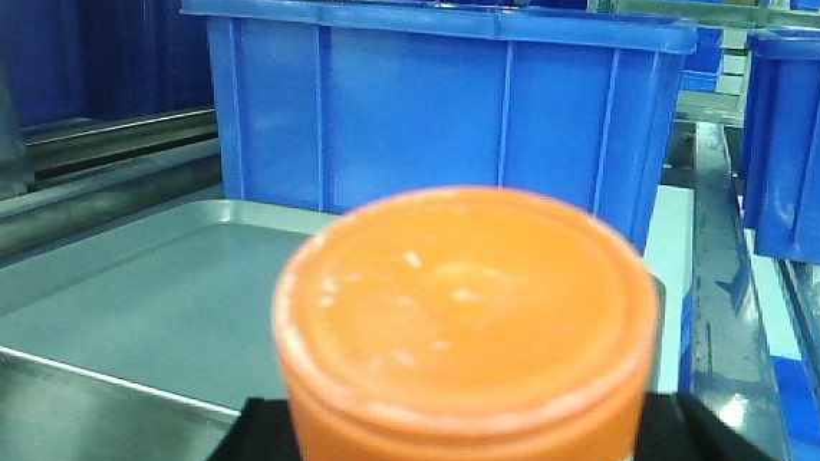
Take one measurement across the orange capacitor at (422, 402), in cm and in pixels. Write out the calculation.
Physical span: about 4.0 cm
Edge pixels: (289, 402), (642, 402)
Span in the image = 642 - 289 = 353 px
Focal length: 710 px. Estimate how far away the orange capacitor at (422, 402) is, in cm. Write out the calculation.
Depth = focal length * physical span / span in the image = 710 * 4.0 / 353 = 8.0 cm
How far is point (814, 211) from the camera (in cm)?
54.6
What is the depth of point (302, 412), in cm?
8.0
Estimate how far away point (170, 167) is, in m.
0.638
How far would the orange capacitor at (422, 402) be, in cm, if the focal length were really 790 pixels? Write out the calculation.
Depth = focal length * physical span / span in the image = 790 * 4.0 / 353 = 9.0 cm
